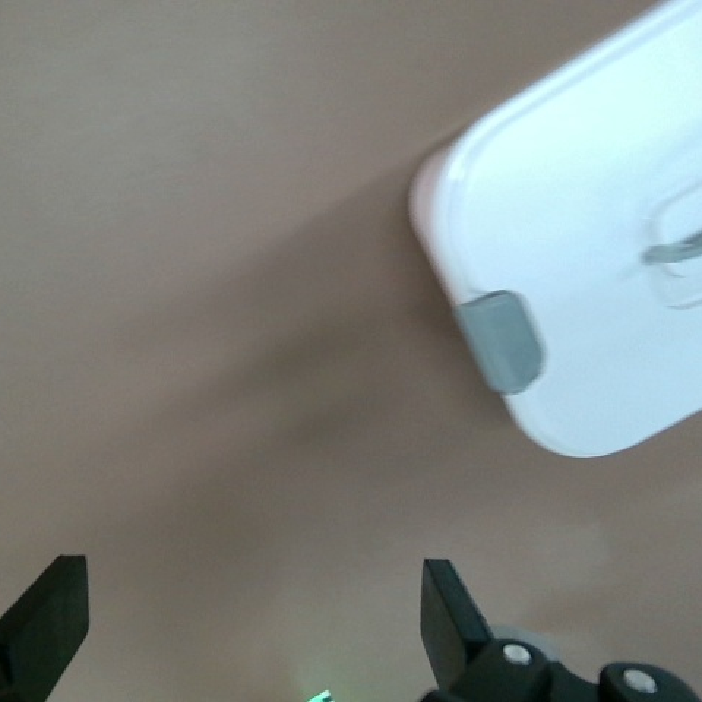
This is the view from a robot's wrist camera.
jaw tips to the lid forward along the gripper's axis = 185mm
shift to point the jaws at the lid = right: 185mm, up: 127mm
